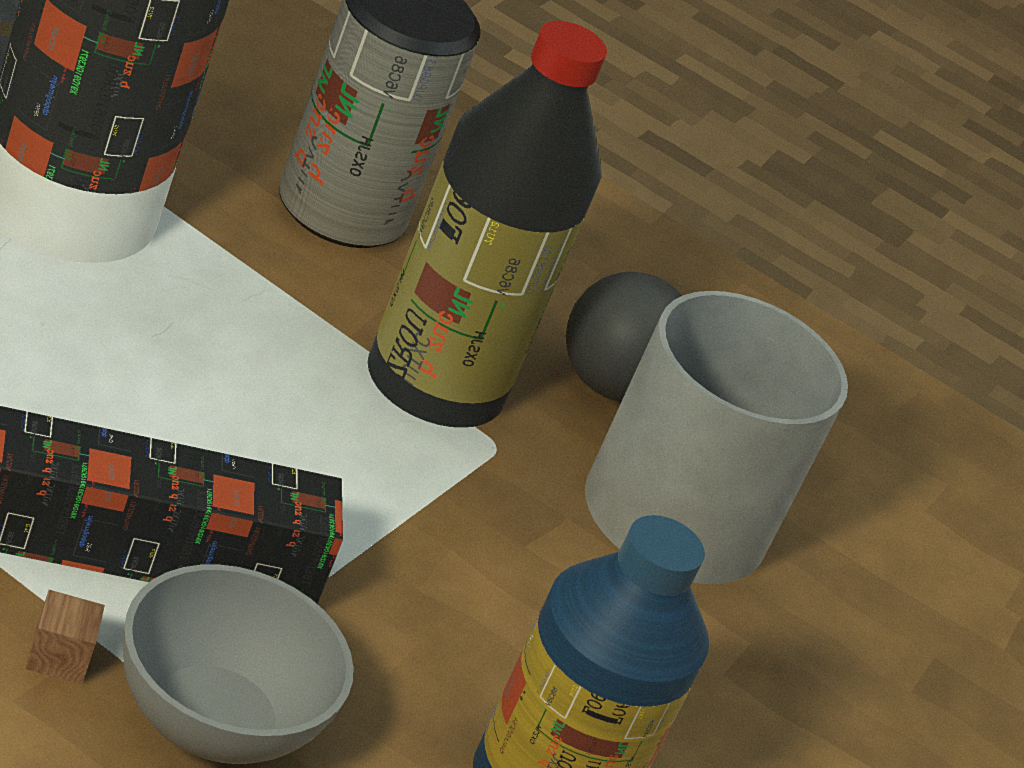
In terms of distance to the camera, between the ball at column 615, row 329 and the bottle at column 605, row 659 the larger belongs to the ball.
In terms of distance to the camera, between point column 423, row 386 and the block at column 65, row 637 the larger belongs to point column 423, row 386.
In terms of distance to the camera, between the bowl at column 234, row 663 and point column 350, row 205 the larger belongs to point column 350, row 205.
In terms of distance to the camera, between point column 684, row 281 and point column 829, row 135 the larger belongs to point column 829, row 135.
